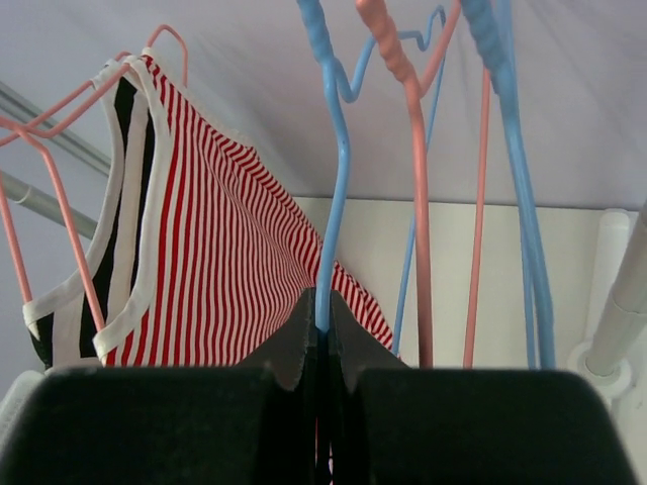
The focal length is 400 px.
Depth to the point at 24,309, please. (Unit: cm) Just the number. 24.2
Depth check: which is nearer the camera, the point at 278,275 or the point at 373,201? point at 278,275
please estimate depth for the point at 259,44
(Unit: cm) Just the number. 40.0
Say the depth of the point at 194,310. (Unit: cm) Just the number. 29.9
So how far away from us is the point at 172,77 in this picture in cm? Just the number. 35.2
